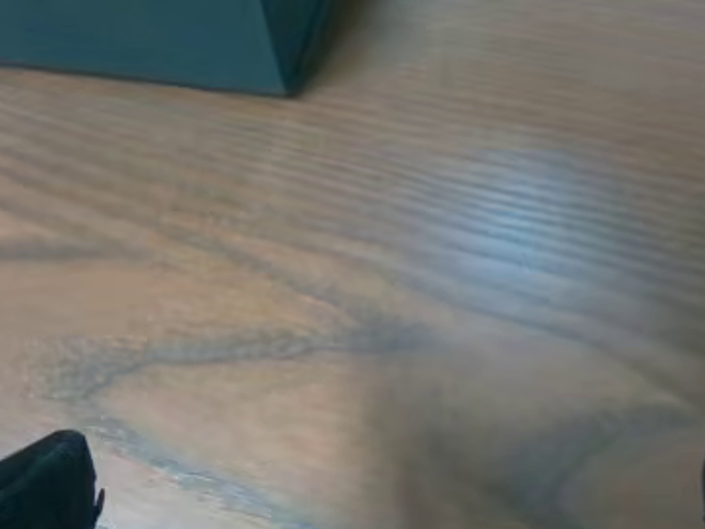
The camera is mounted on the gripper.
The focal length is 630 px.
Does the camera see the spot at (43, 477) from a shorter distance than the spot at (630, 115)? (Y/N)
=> Y.
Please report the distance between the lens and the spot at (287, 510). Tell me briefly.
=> Looks like 0.177 metres.
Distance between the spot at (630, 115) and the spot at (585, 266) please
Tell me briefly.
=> approx 0.067 metres
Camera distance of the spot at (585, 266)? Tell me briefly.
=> Close to 0.200 metres.
